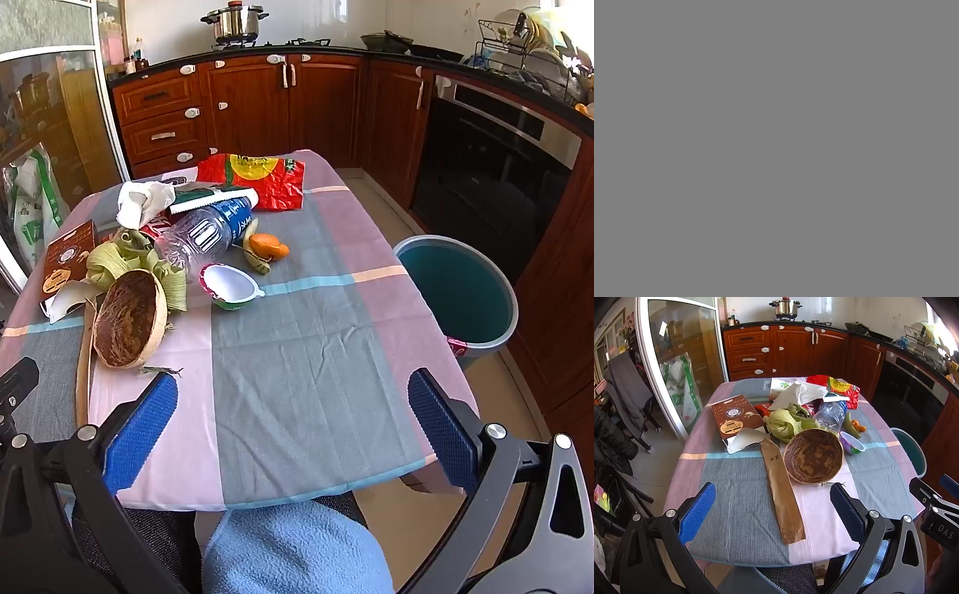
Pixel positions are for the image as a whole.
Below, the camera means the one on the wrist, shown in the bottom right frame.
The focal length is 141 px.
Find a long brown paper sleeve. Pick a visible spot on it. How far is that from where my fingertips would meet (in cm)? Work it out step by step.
Where the fingertips would meet: at (772, 482), depth ≈ 13.1 cm
Long brown paper sleeve: at (782, 491), depth ≈ 21.7 cm
Ahead = object depth − fingertip depth = 21.7 − 13.1 = 8.6 cm
Right of the fingertips ≈ 1.6 cm
Down from the fingertips ≈ 3.9 cm
Distance = √(ahead² + right² + down²) = √(8.6² + 1.6² + 3.9²) = 9.6 cm
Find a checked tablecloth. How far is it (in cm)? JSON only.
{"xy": [740, 491], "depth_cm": 22.5}
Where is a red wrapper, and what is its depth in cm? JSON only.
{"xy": [842, 388], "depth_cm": 36.9}
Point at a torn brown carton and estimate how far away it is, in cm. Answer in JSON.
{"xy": [736, 417], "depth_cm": 32.8}
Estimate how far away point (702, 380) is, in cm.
88.6
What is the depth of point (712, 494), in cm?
10.3
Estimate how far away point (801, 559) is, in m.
0.147
